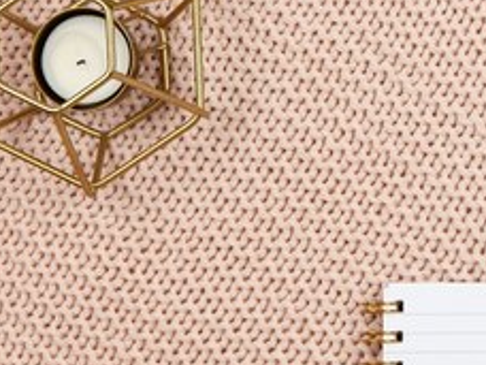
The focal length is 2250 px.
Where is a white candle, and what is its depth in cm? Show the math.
Location: (79, 56)
Edge pixels: (77, 105), (86, 11)
Size in pixels = √((86 − 77)² + (105 − 11)²) = 94 px
True size ≈ 3.8 cm
Depth = focal length × true size ÷ size in pixels = 2250 × 3.8 ÷ 94 = 91.0 cm
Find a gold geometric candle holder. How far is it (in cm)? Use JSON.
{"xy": [86, 58], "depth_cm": 91.9}
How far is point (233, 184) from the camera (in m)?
0.943
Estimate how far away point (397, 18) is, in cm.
94.9
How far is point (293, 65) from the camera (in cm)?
94.7
